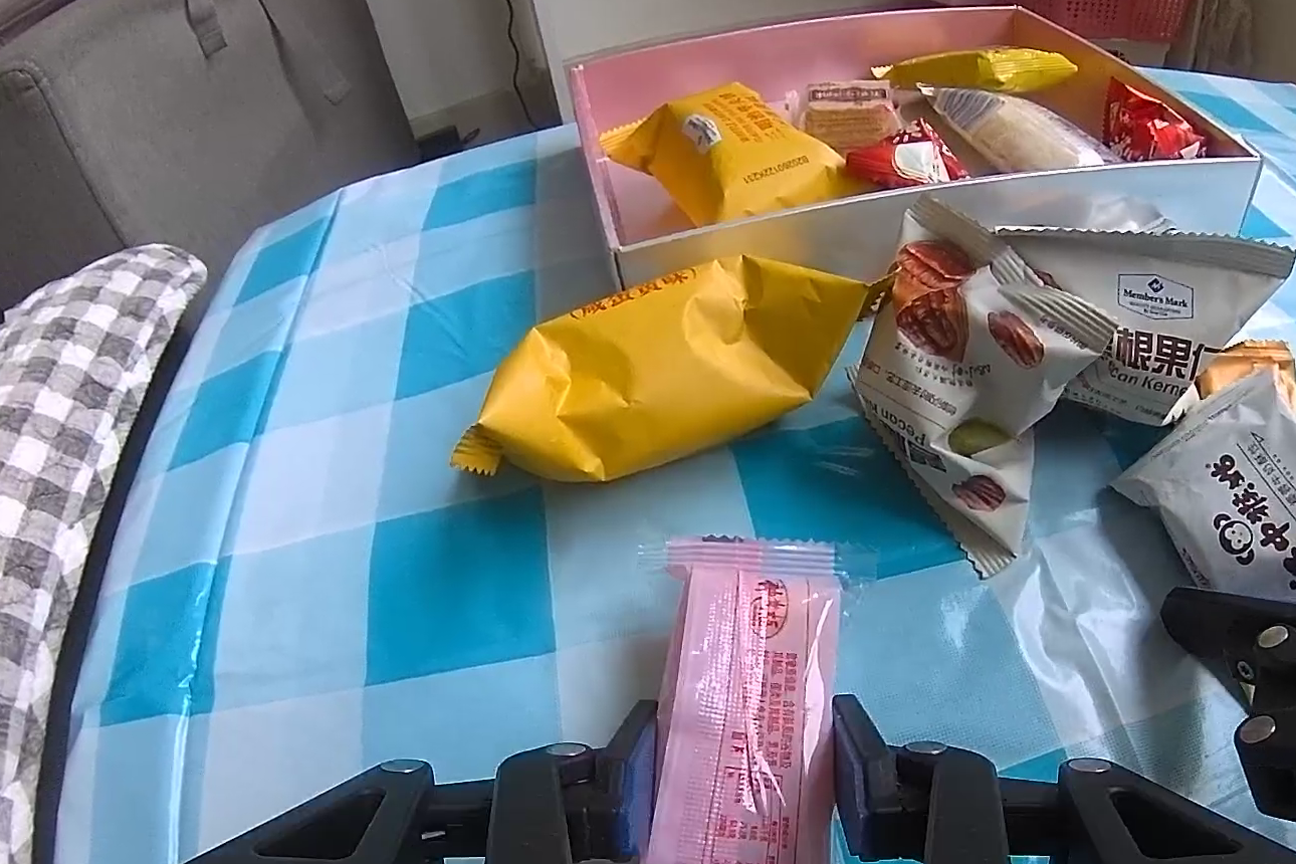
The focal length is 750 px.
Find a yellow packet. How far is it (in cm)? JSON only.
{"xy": [651, 366], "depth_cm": 17.7}
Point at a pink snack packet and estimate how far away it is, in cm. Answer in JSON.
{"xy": [746, 747], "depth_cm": 13.0}
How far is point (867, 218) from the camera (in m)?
0.208
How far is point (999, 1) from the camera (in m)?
0.912
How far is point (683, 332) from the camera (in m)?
0.179
